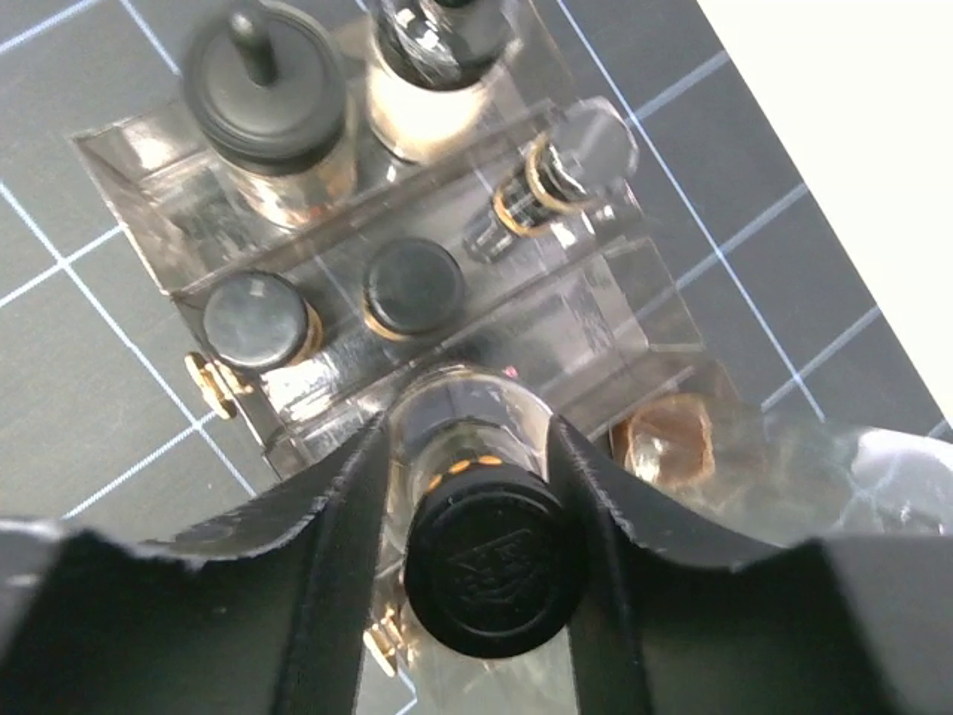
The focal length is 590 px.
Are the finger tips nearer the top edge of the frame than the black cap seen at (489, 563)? Yes.
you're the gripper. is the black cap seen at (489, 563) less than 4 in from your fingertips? Yes.
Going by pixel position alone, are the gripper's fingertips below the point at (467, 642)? No.
